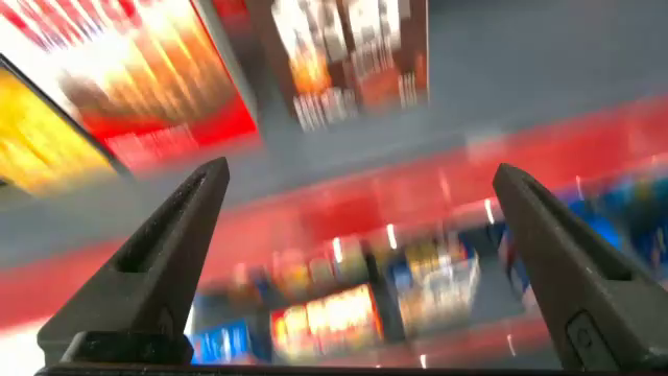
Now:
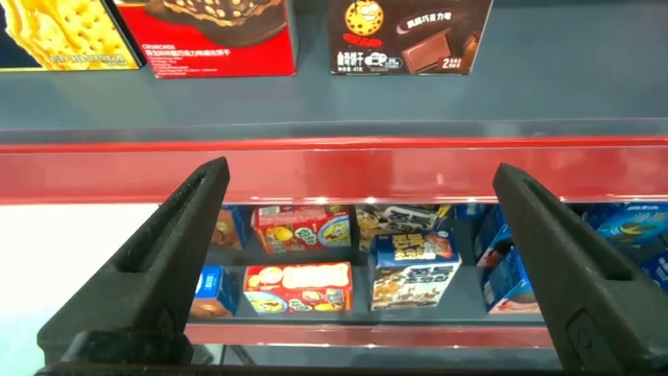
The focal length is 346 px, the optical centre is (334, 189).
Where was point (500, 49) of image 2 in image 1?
[454, 52]
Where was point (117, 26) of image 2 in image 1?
[77, 131]
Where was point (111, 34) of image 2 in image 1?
[74, 140]
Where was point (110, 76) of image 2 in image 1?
[85, 178]
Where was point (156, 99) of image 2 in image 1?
[130, 189]
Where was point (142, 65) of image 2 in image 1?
[111, 159]
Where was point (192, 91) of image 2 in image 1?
[163, 172]
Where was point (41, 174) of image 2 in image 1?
[36, 290]
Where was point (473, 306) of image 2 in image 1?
[505, 299]
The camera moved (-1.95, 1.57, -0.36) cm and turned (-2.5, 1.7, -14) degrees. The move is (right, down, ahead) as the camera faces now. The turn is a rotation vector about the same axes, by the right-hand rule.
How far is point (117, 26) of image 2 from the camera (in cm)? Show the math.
In image 1: (77, 131)
Lens distortion: small
Without the rotation = (77, 131) rotated by (2.5, -1.7, 14) degrees = (82, 50)
Shift in x = 82 - 117 = -35 px
Pixels from centre = 82 - 334 = -252 px
Depth = (focal length * move right - pixels from centre * move ahead) / shift = (346 * (-1.95) - (-252) * (-0.36)) / (-35) = (-674.7 - 90.72) / (-35) = -765.42 / (-35) = 21.9 cm
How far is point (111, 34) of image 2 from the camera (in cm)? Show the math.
In image 1: (74, 140)
Lens distortion: small
Without the rotation = (74, 140) rotated by (2.5, -1.7, 14) degrees = (77, 58)
Shift in x = 77 - 111 = -34 px
Pixels from centre = 77 - 334 = -257 px
Depth = (focal length * move right - pixels from centre * move ahead) / shift = (346 * (-1.95) - (-257) * (-0.36)) / (-34) = (-674.7 - 92.52) / (-34) = -767.22 / (-34) = 22.6 cm
